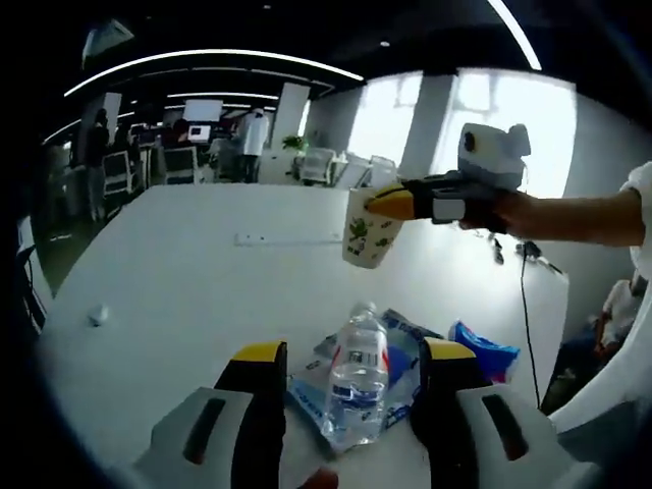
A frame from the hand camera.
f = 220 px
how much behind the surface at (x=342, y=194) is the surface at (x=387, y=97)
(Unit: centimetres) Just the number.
209.0

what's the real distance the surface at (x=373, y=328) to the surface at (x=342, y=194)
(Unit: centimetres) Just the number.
92.1

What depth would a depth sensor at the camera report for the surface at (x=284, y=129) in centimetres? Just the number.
476.0

